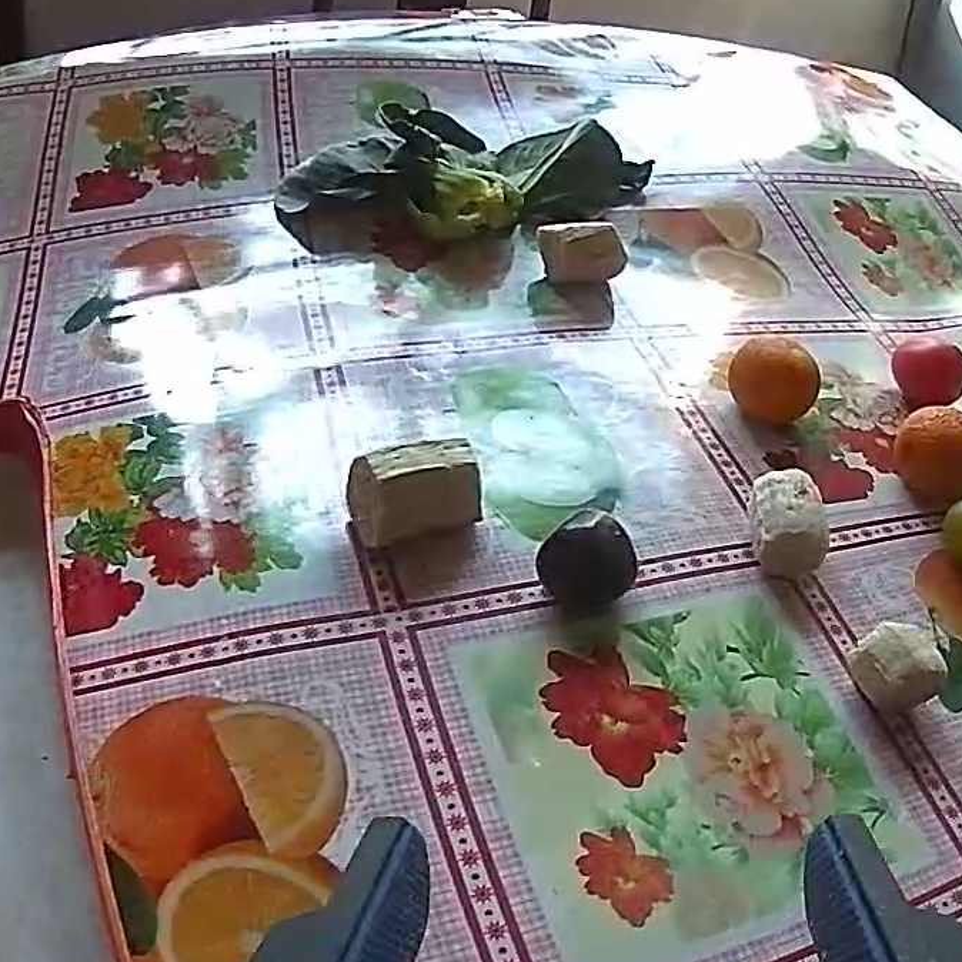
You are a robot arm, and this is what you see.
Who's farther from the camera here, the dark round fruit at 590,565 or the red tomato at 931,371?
red tomato

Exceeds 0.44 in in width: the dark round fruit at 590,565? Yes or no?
Yes

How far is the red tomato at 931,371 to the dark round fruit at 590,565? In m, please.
0.193

